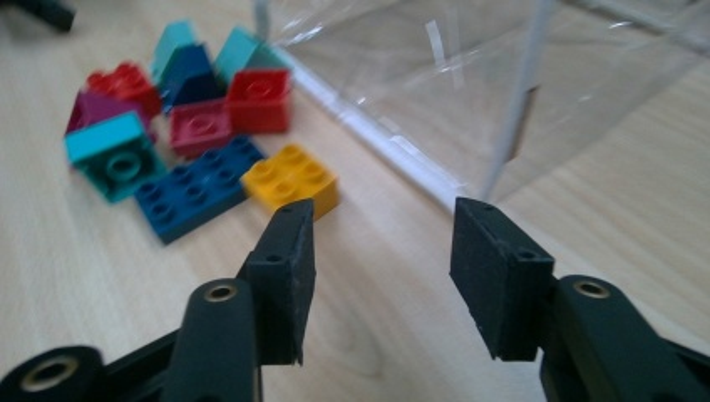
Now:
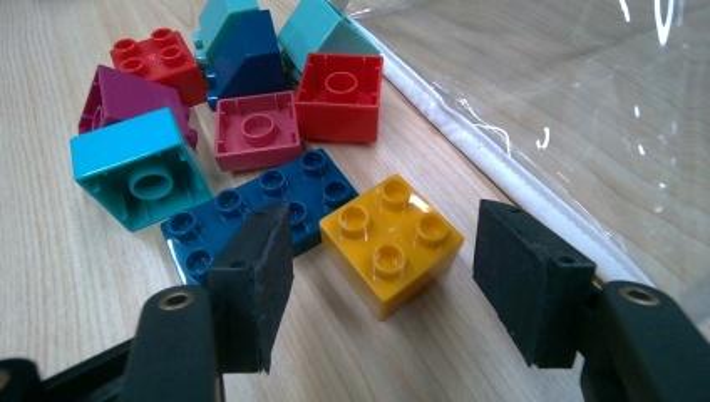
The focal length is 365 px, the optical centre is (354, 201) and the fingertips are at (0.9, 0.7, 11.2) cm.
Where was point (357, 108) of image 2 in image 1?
[271, 105]
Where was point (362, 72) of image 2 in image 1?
[273, 82]
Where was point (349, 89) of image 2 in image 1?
[264, 93]
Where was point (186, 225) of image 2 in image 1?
[149, 190]
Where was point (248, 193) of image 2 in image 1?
[194, 167]
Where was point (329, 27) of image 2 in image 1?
[248, 53]
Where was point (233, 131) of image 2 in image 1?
[183, 129]
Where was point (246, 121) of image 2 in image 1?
[192, 122]
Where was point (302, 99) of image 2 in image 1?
[231, 101]
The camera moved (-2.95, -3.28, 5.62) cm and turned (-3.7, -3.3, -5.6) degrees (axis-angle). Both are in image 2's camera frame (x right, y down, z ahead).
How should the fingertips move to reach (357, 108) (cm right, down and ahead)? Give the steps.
In image 1: (271, 105)
Lens distortion: small
With the camera's turn undone = (271, 105) rotated by (3.7, 3.3, 5.6) degrees = (302, 74)
Disparity in x = 302 − 357 = -55 px
Pixels from centre = 302 − 354 = -52 px
Depth = (focal length × move right − pixels from centre × move ahead) / disparity = (365 × (-2.95) − (-52) × 5.62) / (-55) = (-1076.75 − (-292.24)) / (-55) = -784.51 / (-55) = 14.3 cm
Right of the camera = (x − centre x) × depth / focal length = (357 − 354) × 14.3 / 365 = 0.1 cm
Down from the camera = (y − centre y) × depth / focal length = (108 − 201) × 14.3 / 365 = -3.6 cm
Offset = (right, down, depth) − fingertips = (0.1, -3.6, 14.3) − (0.9, 0.7, 11.2) = (-0.8, -4.3, 3.1) cm
Between the fingers? no
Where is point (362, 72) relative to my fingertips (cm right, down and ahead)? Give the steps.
In image 1: (273, 82)
Lens distortion: small
With the camera's turn undone = (273, 82) rotated by (3.7, 3.3, 5.6) degrees = (306, 50)
Disparity in x = 306 − 362 = -56 px
Pixels from centre = 306 − 354 = -48 px
Depth = (focal length × move right − pixels from centre × move ahead) / disparity = (365 × (-2.95) − (-48) × 5.62) / (-56) = (-1076.75 − (-269.76)) / (-56) = -806.99 / (-56) = 14.4 cm
Right of the camera = (x − centre x) × depth / focal length = (362 − 354) × 14.4 / 365 = 0.3 cm
Down from the camera = (y − centre y) × depth / focal length = (72 − 201) × 14.4 / 365 = -5.1 cm
Offset = (right, down, depth) − fingertips = (0.3, -5.1, 14.4) − (0.9, 0.7, 11.2) = (-0.6, -5.8, 3.2) cm
Between the fingers? no
